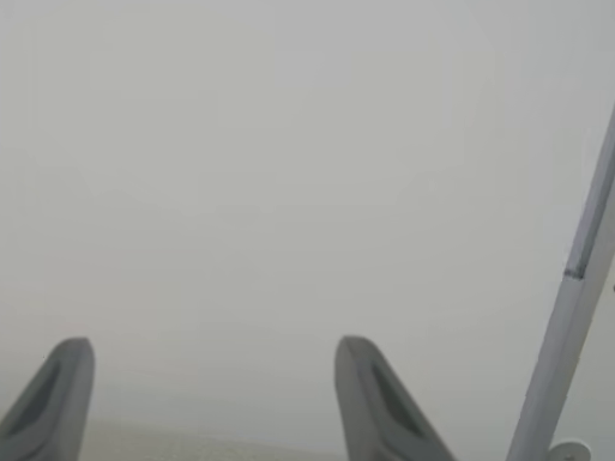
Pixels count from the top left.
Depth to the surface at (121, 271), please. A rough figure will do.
I'd estimate 53 centimetres.
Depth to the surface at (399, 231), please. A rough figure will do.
I'd estimate 54 centimetres.
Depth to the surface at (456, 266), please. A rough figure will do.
I'd estimate 55 centimetres.
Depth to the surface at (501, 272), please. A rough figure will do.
I'd estimate 55 centimetres.
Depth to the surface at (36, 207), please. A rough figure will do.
I'd estimate 51 centimetres.
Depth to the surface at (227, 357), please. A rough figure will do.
I'd estimate 56 centimetres.
